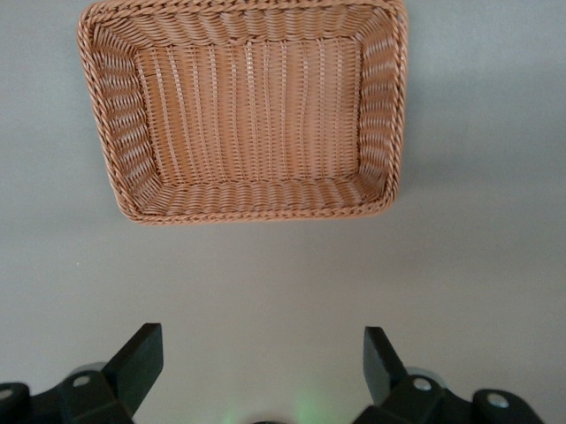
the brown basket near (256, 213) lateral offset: left by 27 mm
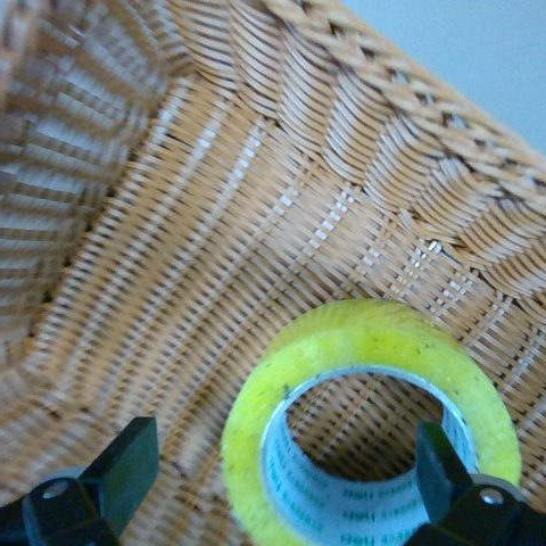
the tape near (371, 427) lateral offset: right by 38 mm
